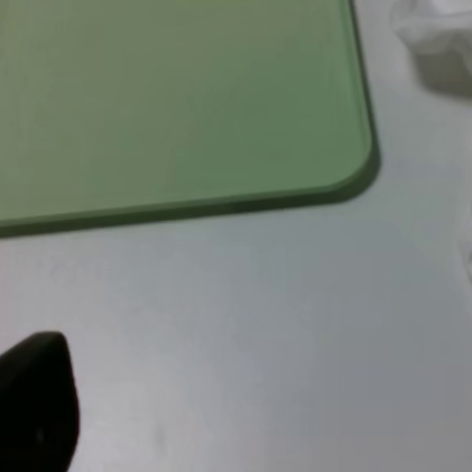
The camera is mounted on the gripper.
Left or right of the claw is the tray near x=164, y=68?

left

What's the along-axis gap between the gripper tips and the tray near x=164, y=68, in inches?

13.9 in

